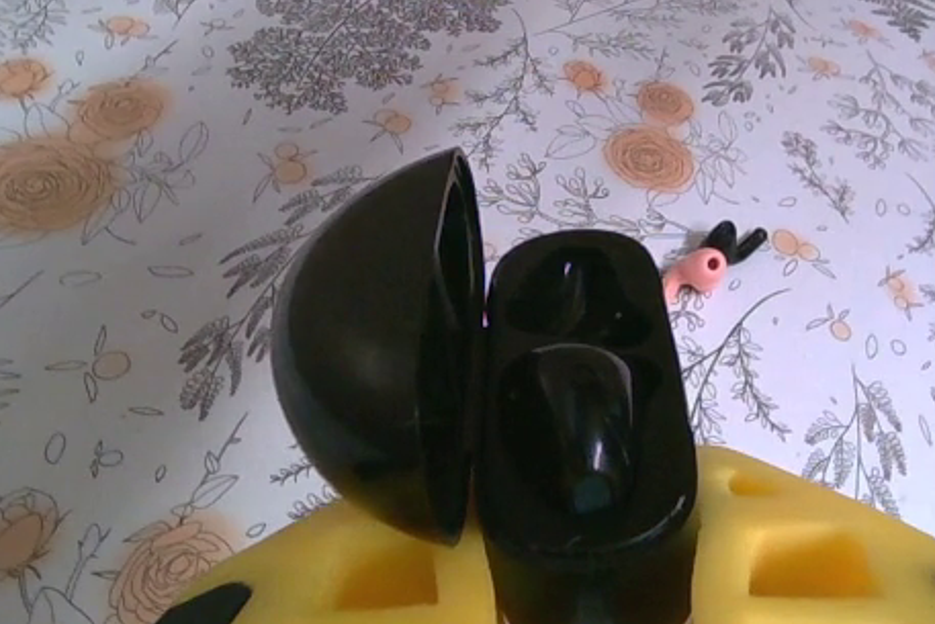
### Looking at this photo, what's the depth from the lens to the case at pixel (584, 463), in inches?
2.5 in

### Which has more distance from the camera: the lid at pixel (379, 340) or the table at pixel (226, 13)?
the table

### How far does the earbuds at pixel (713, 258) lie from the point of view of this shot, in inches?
11.0 in

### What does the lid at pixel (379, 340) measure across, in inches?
0.8 in

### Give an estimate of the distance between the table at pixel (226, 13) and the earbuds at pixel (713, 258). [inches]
9.1 in

